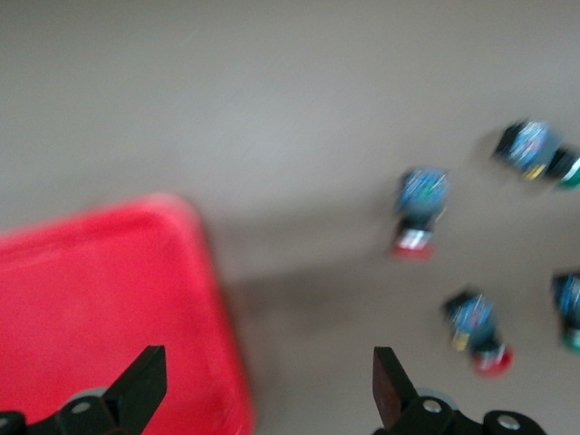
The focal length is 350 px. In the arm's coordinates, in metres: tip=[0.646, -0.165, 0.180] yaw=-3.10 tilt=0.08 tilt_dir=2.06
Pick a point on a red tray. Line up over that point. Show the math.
Red tray: at (101, 300)
Spot straight below the gripper: (275, 251)
Gap right in the picture ≈ -0.175 m
Gap up in the picture ≈ -0.044 m
Picture right, in the arm's axes = (cos(yaw), sin(yaw)) = (cos(-3.10), sin(-3.10)) = (-0.999, -0.042)
Picture up, in the arm's axes = (-sin(yaw), cos(yaw)) = (0.042, -0.999)
Move = gap right * picture right + gap up * picture up = -0.175 * (-0.999, -0.042) + (-0.044) * (0.042, -0.999) = (0.173, 0.051) m
New position = tip + move = (0.646, -0.165) + (0.173, 0.051) = (0.819, -0.114) m
Distance to move = sqrt(0.173^2 + 0.051^2) = 0.180 m
Lined up before moving (within 0.02 m)? 0.180 >= 0.02, so no
